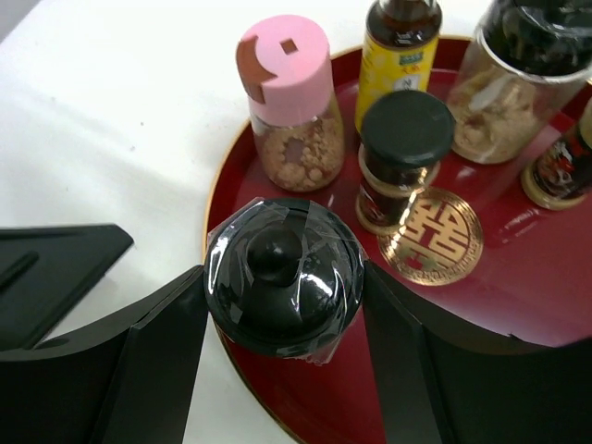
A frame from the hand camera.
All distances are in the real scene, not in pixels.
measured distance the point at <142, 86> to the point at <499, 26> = 0.28 m
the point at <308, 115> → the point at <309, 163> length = 0.05 m
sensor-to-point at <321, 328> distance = 0.13 m
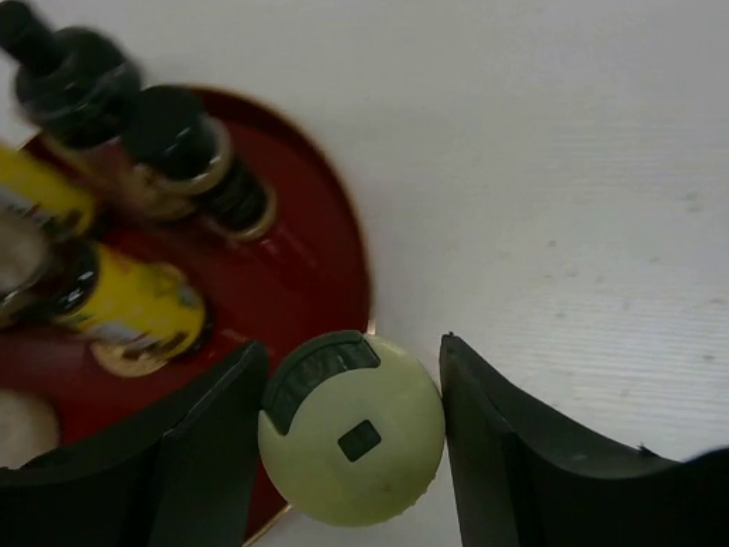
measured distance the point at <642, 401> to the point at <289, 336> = 0.19 m
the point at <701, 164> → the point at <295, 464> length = 0.29 m
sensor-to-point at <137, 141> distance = 0.25 m
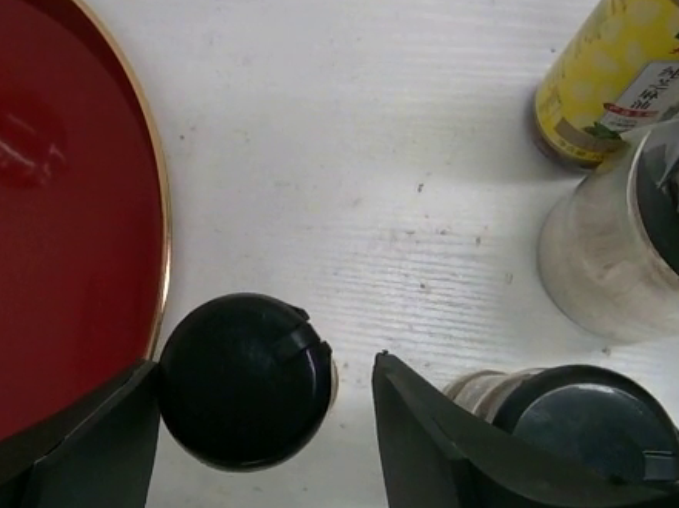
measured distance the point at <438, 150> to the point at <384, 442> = 0.15 m
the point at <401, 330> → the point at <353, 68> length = 0.11 m
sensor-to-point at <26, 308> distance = 0.24 m
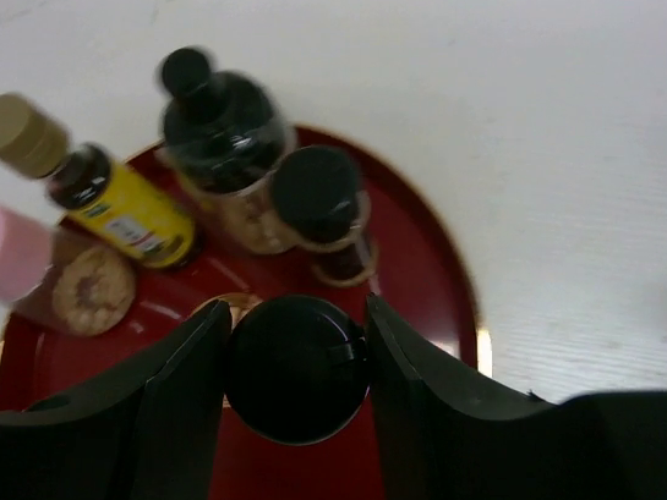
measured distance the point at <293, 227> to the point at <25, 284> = 0.15 m
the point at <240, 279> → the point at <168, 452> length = 0.23 m
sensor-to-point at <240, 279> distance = 0.31 m
